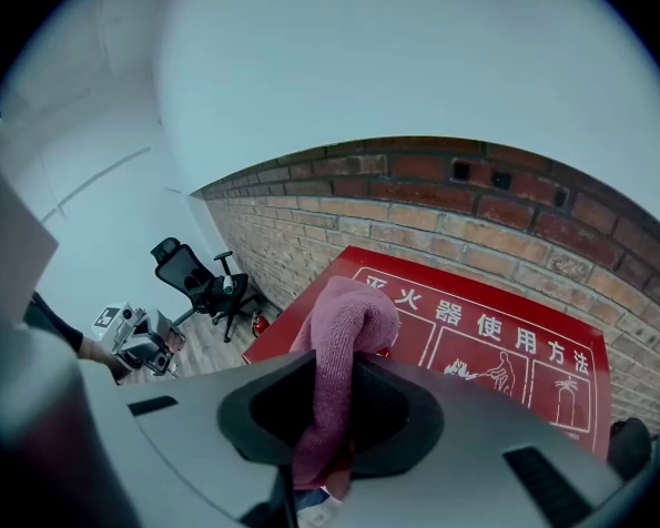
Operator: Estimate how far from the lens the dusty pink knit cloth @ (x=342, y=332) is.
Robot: 3.5 inches or so.
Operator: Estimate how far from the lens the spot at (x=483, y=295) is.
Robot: 5.1 inches or so.
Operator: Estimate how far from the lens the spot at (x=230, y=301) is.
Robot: 56.1 inches or so.
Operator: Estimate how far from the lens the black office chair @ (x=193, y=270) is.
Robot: 56.4 inches or so.
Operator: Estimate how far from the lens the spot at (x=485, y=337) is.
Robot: 3.9 inches or so.
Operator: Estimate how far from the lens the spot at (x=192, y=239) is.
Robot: 66.8 inches or so.
